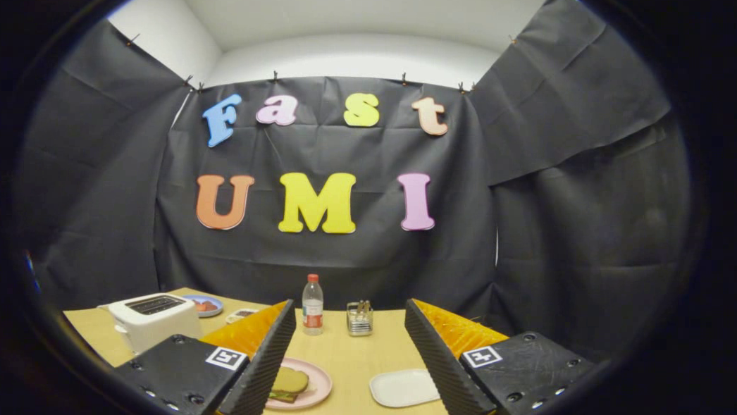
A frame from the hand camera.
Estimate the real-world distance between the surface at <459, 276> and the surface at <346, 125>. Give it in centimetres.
Roughly 105.2 cm
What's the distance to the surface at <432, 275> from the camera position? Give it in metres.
Roughly 1.034 m
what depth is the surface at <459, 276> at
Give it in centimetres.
Roughly 101.6 cm
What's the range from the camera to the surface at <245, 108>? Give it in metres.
Roughly 1.053 m
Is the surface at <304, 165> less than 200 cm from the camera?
Yes
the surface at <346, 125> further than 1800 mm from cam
No
